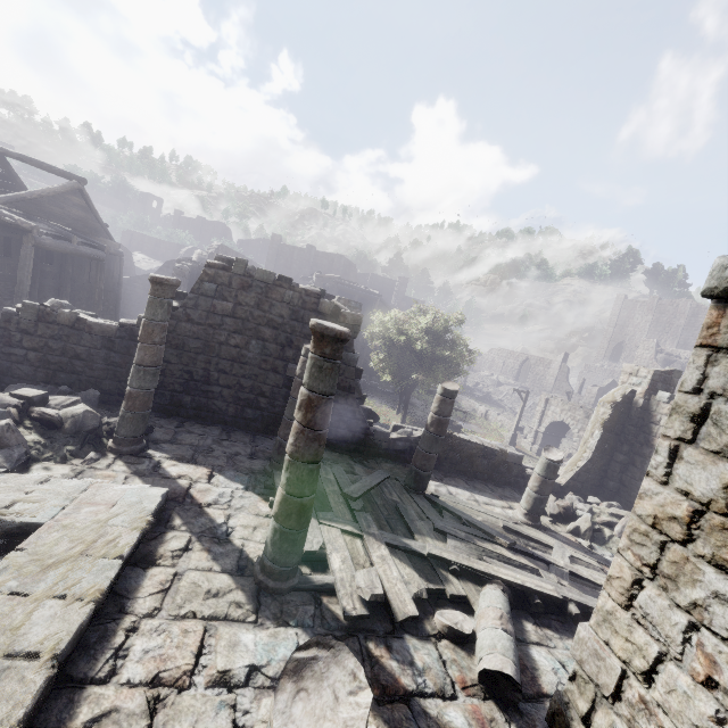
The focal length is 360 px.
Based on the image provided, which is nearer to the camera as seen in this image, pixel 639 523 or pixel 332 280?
pixel 639 523

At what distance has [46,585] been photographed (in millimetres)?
4105

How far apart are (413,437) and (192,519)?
296 inches

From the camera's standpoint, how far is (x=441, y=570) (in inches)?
262

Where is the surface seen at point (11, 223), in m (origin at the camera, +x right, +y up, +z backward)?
(-14.68, 5.86, -15.18)

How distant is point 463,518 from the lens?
350 inches

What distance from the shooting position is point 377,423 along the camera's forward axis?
19844 mm

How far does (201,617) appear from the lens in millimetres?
4621

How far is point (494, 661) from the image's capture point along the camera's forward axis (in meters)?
4.69

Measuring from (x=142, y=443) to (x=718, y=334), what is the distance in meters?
9.71

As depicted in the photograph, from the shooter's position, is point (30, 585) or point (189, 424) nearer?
point (30, 585)

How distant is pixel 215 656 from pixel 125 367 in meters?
8.49

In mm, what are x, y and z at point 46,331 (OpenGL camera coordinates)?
(-8461, 863, -9688)

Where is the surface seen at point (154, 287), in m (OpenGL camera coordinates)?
(-4.45, 1.63, -7.71)

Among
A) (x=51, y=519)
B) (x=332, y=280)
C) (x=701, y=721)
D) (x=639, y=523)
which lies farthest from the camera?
(x=332, y=280)

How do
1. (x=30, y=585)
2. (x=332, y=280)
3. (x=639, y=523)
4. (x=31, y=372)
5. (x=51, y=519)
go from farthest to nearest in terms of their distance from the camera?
1. (x=332, y=280)
2. (x=31, y=372)
3. (x=51, y=519)
4. (x=30, y=585)
5. (x=639, y=523)

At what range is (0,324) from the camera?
31.2 feet

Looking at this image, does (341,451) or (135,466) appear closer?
(135,466)

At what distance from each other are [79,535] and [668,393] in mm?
16422

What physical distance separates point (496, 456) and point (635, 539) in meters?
10.4

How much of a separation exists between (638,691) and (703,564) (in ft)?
3.66

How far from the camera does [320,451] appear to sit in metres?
5.27

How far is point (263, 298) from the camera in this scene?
35.0 feet
